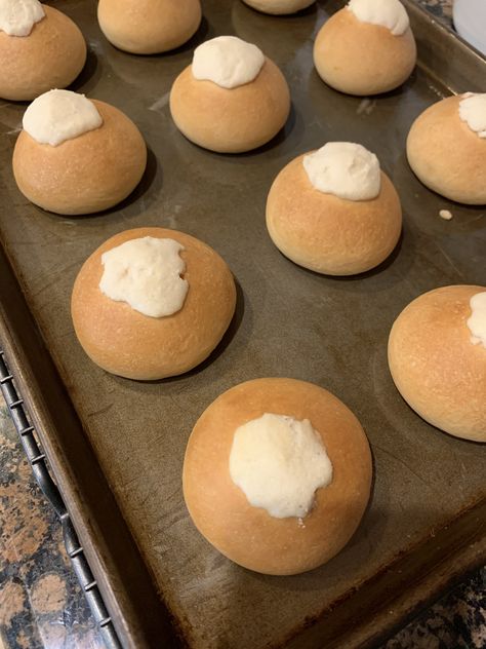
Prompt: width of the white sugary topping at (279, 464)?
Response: approx. 1.5 inches

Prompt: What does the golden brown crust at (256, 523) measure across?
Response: approx. 2.9 inches

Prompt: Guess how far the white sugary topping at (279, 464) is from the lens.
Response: approx. 11.9 inches

